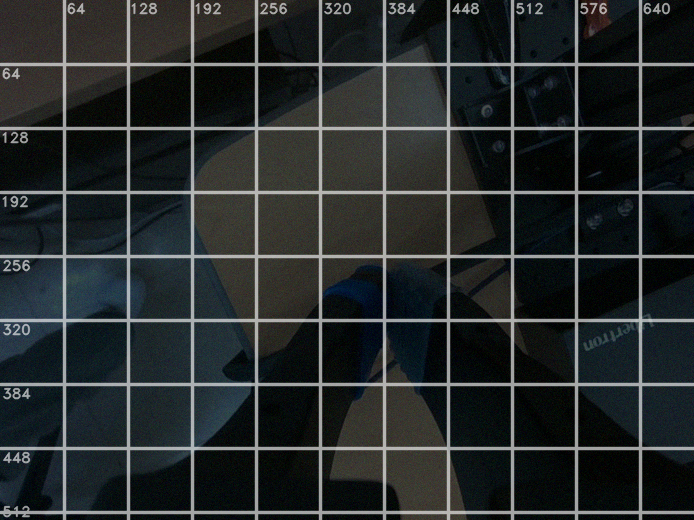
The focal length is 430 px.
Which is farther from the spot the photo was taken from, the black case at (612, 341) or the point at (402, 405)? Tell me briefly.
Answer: The point at (402, 405) is further.
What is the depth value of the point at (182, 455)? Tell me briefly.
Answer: Roughly 111.4 cm.
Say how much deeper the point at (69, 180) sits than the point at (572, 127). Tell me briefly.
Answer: Roughly 22.2 cm.
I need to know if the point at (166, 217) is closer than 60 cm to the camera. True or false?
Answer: False.
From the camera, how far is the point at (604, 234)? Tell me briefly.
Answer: The point at (604, 234) sits about 37.8 cm away.
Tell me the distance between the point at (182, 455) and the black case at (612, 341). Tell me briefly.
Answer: Estimated: 111.0 cm.
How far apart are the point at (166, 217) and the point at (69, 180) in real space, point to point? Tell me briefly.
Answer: ~50.1 cm
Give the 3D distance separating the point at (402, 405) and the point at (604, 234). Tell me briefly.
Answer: ~23.8 cm
